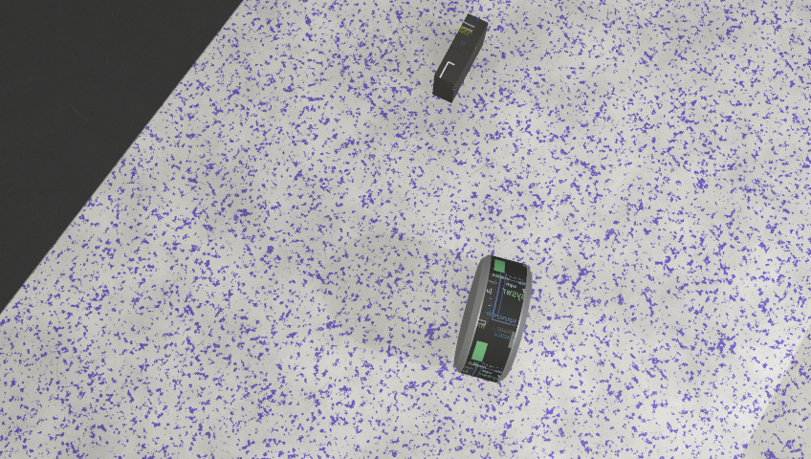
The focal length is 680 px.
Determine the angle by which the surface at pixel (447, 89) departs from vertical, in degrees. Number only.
0
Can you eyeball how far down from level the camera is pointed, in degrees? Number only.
78
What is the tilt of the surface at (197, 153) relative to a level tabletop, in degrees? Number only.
0
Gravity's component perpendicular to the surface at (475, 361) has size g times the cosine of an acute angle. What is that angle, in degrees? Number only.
53
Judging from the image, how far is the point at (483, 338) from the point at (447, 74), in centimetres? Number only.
20.7
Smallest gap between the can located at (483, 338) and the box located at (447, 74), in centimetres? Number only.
13.4
